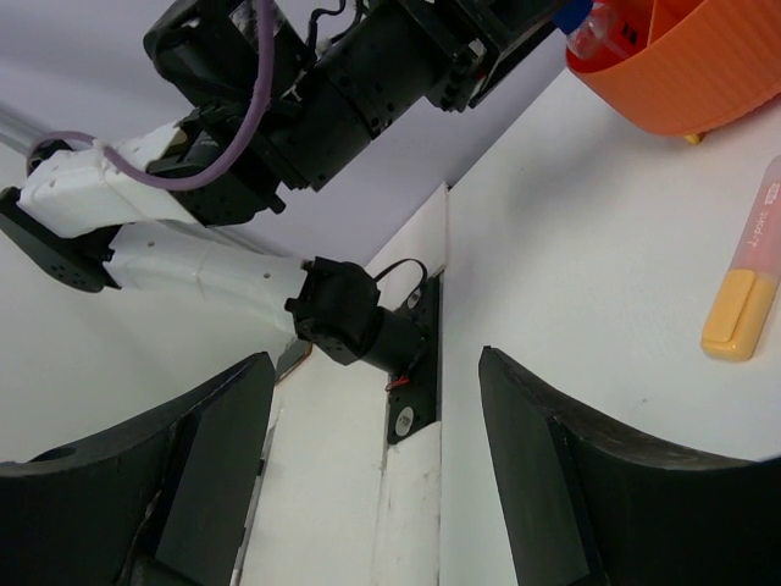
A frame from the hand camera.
- From this vantage point, how far off is the orange container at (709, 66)?
A: 0.266 m B: 0.126 m C: 0.560 m D: 0.060 m
- A: 0.266 m
- How far am I from the yellow marker at (745, 299), measured at the fingertips?
A: 0.072 m B: 0.201 m C: 0.120 m
- B: 0.201 m
- Need the left-right offset of the orange container wrt the fingertips.
A: left: 0.183 m B: right: 0.183 m
- B: right: 0.183 m
